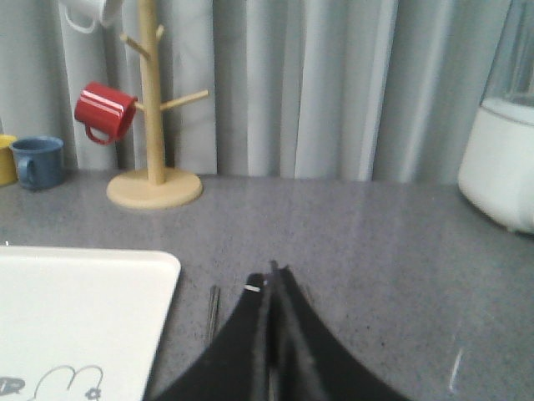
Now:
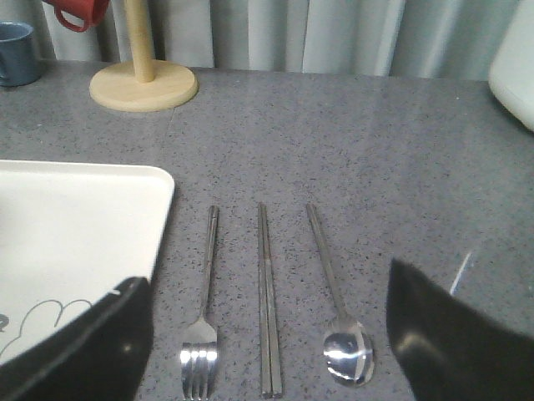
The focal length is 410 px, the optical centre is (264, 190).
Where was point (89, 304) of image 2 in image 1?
[100, 370]
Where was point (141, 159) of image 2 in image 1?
[150, 247]
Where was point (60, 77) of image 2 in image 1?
[80, 181]
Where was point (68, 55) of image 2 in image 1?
[89, 164]
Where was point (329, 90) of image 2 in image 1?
[319, 192]
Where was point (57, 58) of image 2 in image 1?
[79, 167]
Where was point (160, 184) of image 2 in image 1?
[167, 267]
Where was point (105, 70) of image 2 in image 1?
[121, 176]
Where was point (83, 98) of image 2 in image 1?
[101, 198]
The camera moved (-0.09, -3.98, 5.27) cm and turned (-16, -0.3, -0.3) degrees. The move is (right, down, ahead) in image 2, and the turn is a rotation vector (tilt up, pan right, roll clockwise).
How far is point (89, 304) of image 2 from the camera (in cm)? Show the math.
Same point in image 1: (100, 370)
Lens distortion: small
With the camera's turn undone = (100, 370) rotated by (16, 0.3, 0.3) degrees = (114, 244)
Disparity in y = 244 - 304 = -60 px
Pixels from centre = 244 - 190 = 54 px
Depth = (focal length * move down - pixels from centre * move ahead) / disparity = (410 * (-3.98) - 54 * 5.27) / (-60) = (-1631.8 - 284.58) / (-60) = -1916.38 / (-60) = 31.9 cm
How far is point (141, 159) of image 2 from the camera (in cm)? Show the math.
Same point in image 1: (150, 247)
Lens distortion: small
With the camera's turn undone = (150, 247) rotated by (16, 0.3, 0.3) degrees = (152, 131)
Disparity in y = 131 - 159 = -28 px
Pixels from centre = 131 - 190 = -59 px
Depth = (focal length * move down - pixels from centre * move ahead) / disparity = (410 * (-3.98) - (-59) * 5.27) / (-28) = (-1631.8 - (-310.93)) / (-28) = -1320.87 / (-28) = 47.2 cm
